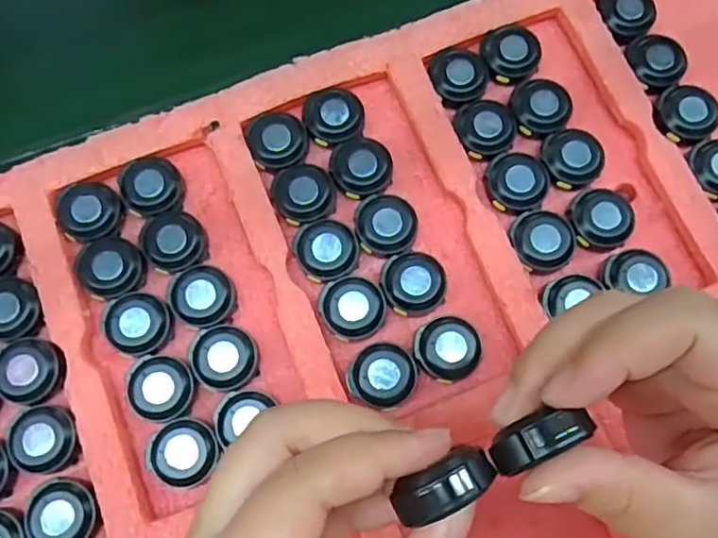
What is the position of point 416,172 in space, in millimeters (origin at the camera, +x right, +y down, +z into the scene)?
(29, -49, 322)

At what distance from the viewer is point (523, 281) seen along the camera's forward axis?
0.294m

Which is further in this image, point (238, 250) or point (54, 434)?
point (238, 250)

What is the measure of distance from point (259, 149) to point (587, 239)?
6.43 inches

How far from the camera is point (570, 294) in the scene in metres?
0.292

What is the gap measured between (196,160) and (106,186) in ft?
0.147

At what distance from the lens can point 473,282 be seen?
307 millimetres

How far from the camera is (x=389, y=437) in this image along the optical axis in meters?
0.172

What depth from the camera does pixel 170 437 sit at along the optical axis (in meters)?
0.277

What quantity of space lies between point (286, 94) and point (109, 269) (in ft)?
0.396

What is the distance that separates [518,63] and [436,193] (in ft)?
0.258

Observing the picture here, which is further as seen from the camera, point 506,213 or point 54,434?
point 506,213

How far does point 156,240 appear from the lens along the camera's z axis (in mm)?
299

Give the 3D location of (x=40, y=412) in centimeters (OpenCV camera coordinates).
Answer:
(-14.1, 6.4, 28.2)

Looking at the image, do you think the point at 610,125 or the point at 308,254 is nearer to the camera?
the point at 308,254

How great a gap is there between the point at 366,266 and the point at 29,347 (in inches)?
6.20

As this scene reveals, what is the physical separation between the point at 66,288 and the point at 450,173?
0.188 m

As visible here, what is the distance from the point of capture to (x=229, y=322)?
0.302 meters

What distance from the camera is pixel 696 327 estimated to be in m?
0.162

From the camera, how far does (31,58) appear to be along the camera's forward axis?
3.260 ft

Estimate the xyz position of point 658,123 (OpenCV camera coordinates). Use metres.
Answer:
(0.149, -0.073, 0.320)
